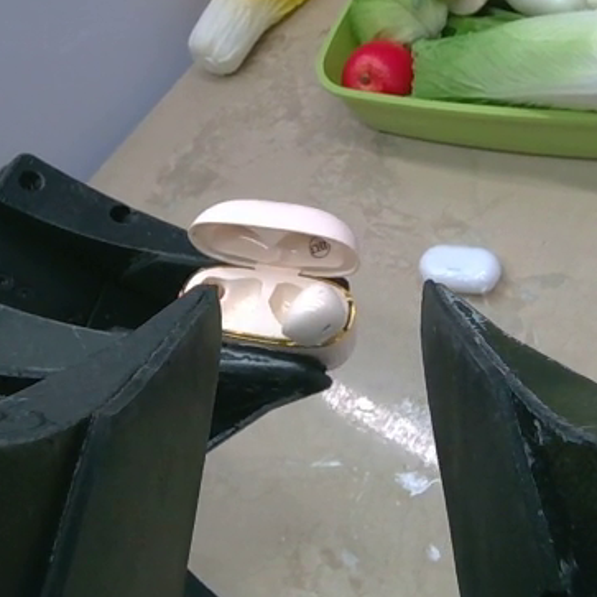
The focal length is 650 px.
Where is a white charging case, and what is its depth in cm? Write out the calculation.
Pixel: (283, 249)
Opposite edges: (194, 275), (345, 288)
Size in the image = √((345 - 194)² + (288 - 275)²) = 152 px
Real size ≈ 4.8 cm
Distance from the camera = focal length · real size / size in the image = 650 · 4.8 / 152 = 20.5 cm
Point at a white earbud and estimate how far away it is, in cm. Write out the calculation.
Pixel: (316, 314)
Opposite edges: (292, 339), (339, 293)
Size in the image = √((339 - 292)² + (339 - 293)²) = 66 px
Real size ≈ 1.8 cm
Distance from the camera = focal length · real size / size in the image = 650 · 1.8 / 66 = 17.7 cm
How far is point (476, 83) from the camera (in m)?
0.542
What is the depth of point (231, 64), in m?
0.811
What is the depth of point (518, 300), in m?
0.514
